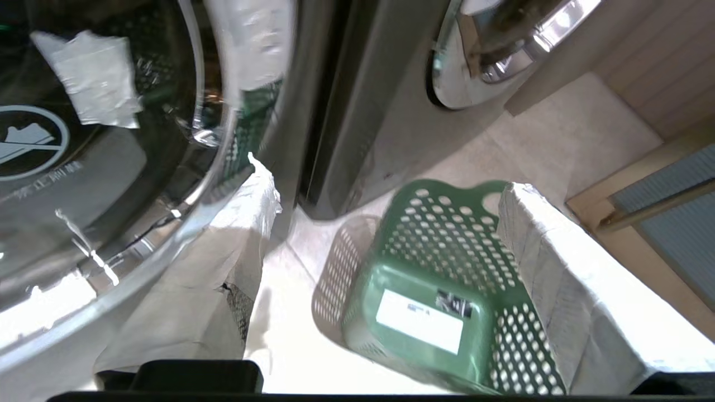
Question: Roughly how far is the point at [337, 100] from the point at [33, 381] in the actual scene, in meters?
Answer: Best guess: 0.422 m.

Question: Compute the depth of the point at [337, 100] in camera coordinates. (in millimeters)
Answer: It's about 399 mm away.

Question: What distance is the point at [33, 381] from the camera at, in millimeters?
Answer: Approximately 361 mm.

